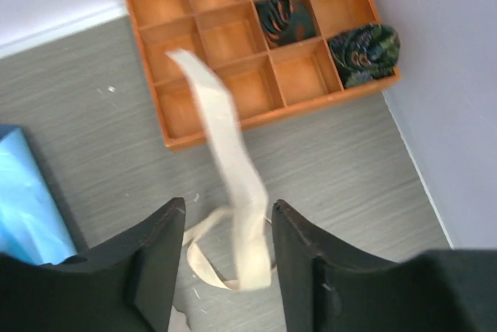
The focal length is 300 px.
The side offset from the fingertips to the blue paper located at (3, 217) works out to twenty-eight centimetres to the left.
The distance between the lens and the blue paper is thirty-seven centimetres.
